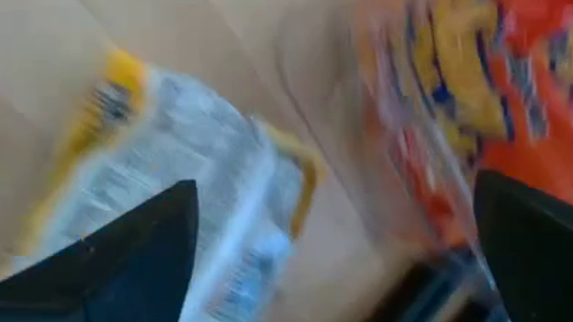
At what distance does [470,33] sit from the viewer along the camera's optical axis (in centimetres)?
16.8

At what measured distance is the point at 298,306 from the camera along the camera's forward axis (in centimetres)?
23.8

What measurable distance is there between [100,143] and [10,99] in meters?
0.036

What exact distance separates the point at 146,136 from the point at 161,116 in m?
0.010

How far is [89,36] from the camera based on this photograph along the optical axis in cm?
18.1

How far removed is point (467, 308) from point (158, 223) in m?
0.230

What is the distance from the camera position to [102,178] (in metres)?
0.184

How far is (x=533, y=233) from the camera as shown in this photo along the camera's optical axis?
8.6 cm

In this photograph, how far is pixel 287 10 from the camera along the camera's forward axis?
21.8 cm

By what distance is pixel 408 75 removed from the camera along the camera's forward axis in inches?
7.51

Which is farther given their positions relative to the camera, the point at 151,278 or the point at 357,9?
the point at 357,9

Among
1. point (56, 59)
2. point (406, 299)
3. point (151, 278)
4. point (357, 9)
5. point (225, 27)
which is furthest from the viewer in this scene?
point (406, 299)

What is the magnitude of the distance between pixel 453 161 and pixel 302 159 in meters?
0.070

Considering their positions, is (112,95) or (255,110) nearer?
(112,95)

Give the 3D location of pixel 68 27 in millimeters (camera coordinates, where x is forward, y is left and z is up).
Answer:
(177, 85, 52)

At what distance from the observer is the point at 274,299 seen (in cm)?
23.2

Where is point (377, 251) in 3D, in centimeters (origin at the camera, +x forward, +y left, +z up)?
(25.6, -4.9, -4.8)

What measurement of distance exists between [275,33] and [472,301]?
0.596 feet

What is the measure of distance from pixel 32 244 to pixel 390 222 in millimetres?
172

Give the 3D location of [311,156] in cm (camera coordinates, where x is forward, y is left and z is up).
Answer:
(23.1, -1.2, 0.2)

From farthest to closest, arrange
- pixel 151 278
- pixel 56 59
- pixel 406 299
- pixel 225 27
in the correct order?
pixel 406 299 → pixel 225 27 → pixel 56 59 → pixel 151 278

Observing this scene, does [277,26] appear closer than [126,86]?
No

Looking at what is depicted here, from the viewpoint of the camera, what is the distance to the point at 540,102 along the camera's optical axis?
16.1 cm
